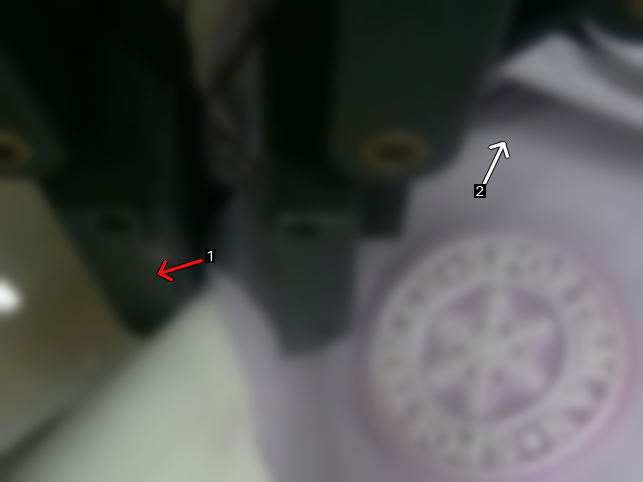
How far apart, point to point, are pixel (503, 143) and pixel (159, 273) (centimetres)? 4.0
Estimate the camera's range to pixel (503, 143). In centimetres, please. 9.4
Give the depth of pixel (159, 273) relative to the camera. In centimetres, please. 8.7
